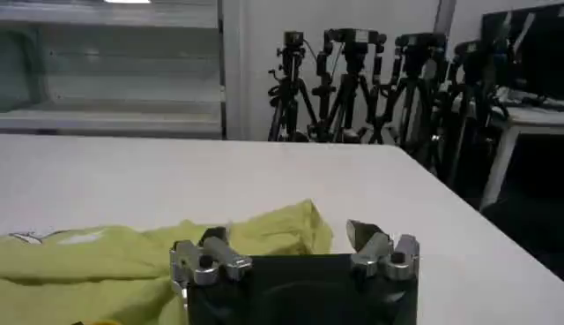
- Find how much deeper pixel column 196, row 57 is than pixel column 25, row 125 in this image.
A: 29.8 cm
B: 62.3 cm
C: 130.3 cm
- A
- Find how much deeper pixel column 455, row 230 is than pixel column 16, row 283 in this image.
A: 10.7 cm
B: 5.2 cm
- A
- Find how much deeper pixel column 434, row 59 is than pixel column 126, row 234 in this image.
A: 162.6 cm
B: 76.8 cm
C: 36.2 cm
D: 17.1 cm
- B
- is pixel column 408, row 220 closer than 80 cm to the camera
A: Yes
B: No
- A
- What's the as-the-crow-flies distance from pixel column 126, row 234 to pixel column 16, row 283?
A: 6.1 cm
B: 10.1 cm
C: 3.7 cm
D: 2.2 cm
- B
